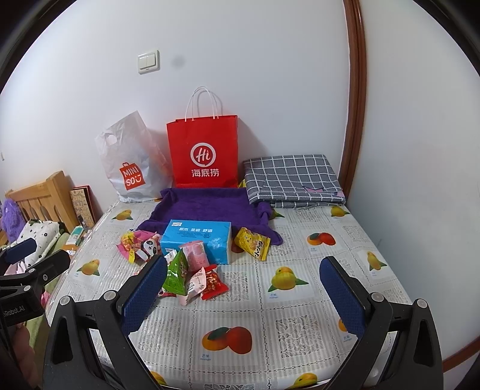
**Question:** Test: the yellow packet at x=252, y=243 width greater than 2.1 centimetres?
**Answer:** yep

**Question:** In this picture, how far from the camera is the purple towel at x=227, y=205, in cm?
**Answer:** about 60.1 centimetres

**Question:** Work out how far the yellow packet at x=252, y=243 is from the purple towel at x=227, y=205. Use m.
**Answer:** about 0.223 metres

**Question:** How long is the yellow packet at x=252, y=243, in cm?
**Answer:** about 8.3 centimetres

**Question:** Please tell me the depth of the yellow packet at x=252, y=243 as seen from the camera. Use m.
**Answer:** about 0.407 metres

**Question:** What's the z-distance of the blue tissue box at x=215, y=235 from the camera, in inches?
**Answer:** about 15.6 inches

